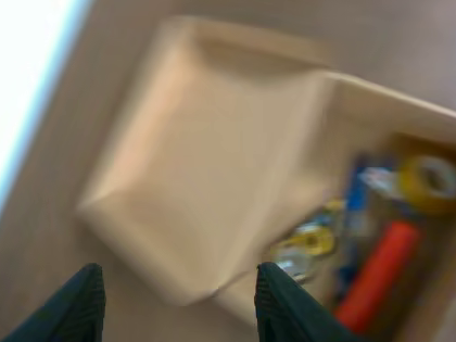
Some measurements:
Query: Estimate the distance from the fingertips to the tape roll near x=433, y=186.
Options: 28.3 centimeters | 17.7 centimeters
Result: 28.3 centimeters
